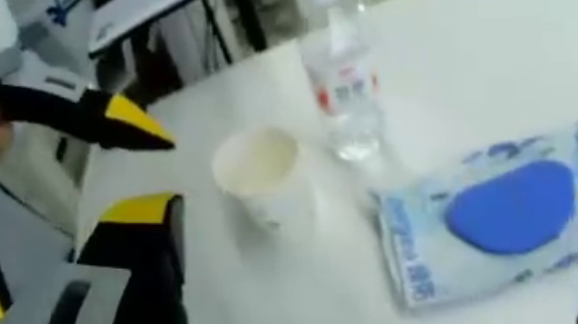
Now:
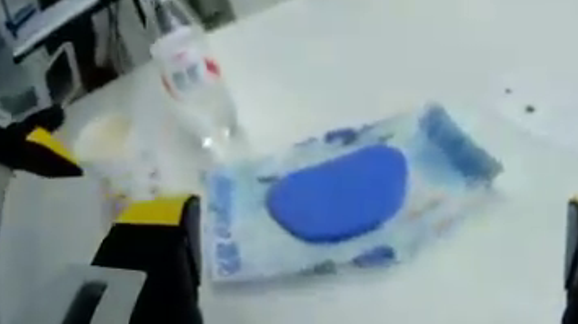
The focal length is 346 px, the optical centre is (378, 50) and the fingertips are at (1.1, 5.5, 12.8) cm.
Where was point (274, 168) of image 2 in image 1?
[445, 184]
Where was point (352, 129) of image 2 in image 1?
[513, 143]
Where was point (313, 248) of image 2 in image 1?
[502, 262]
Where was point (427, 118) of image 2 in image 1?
out of view
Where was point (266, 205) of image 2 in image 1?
[445, 223]
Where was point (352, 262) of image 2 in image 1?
[546, 273]
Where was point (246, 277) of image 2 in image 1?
[446, 298]
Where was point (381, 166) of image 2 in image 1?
[551, 180]
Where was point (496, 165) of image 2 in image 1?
out of view
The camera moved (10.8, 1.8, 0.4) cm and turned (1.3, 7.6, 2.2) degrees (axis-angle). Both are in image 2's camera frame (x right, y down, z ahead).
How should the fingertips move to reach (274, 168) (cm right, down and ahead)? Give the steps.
Match in image 1: (445, 184)
Lens distortion: too large to triangulate
Depth ≈ 26.6 cm
Right of the camera ≈ -8.7 cm
Down from the camera ≈ 9.8 cm
From the fingertips = (right, down, depth) - fingertips = (-8.7, 9.8, 26.6) - (1.1, 5.5, 12.8) = (-9.8, 4.3, 13.8) cm
Is that point where the fingertips would close? no
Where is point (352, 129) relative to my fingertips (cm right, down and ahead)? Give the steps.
Match in image 1: (513, 143)
Lens distortion: too large to triangulate
Depth ≈ 29.8 cm
Right of the camera = (x - centre x) × depth / focal length = (352 - 378) × 29.8 / 346 = -2.2 cm
Down from the camera = (y - centre y) × depth / focal length = (129 - 50) × 29.8 / 346 = 6.8 cm
From the fingertips = (right, down, depth) - fingertips = (-2.2, 6.8, 29.8) - (1.1, 5.5, 12.8) = (-3.3, 1.3, 17.0) cm
Is that point where the fingertips would close? no
